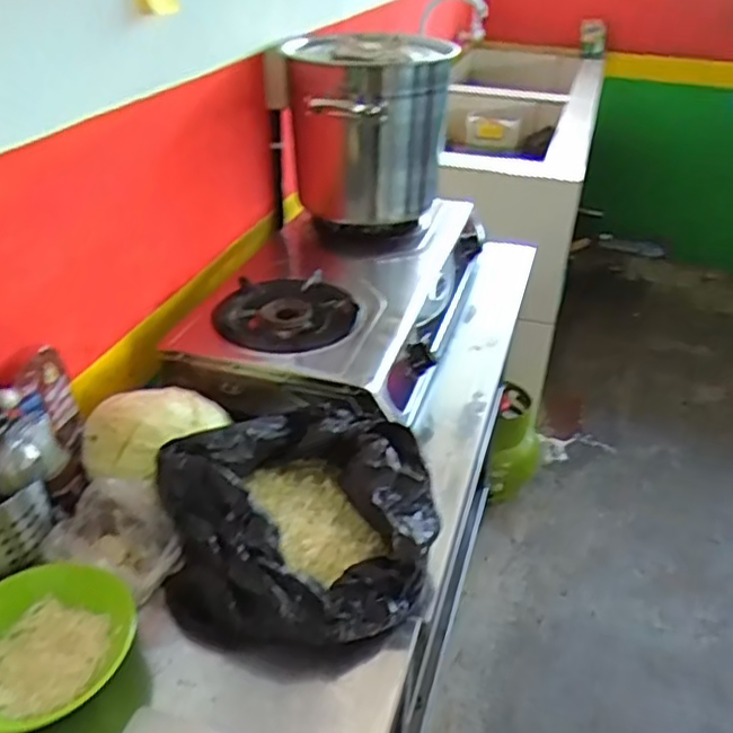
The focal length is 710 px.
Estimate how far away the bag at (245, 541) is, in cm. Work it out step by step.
Opposite edges: (165, 511), (437, 511)
Real size ~ 30.1 cm
Size in the image = 437 - 165 = 272 px
Distance from the camera = focal length * real size / size in the image = 710 * 30.1 / 272 = 78.6 cm
